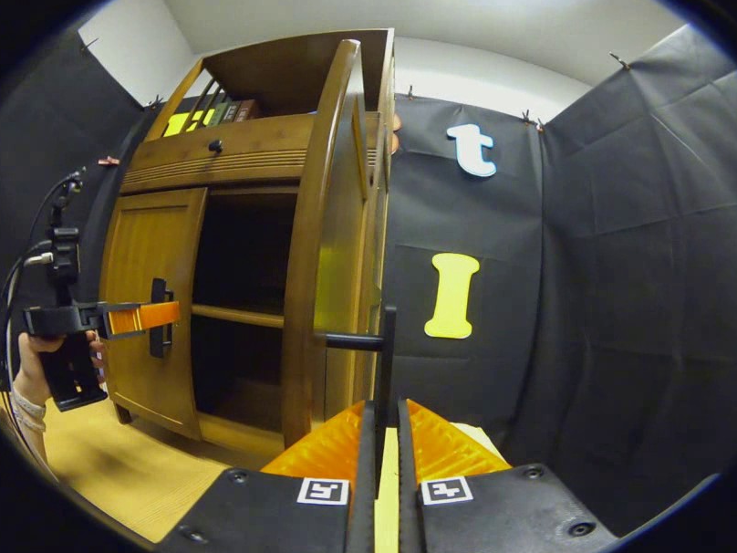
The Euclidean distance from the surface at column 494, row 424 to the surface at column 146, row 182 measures one hundred thirty-nine centimetres.
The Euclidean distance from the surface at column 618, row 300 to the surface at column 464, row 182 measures seventy-one centimetres.
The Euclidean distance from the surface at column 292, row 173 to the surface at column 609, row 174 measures ninety-two centimetres.
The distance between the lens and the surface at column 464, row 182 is one hundred centimetres.
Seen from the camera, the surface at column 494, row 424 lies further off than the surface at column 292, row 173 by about fifty-three centimetres.
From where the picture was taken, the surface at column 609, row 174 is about sixty-four centimetres away.
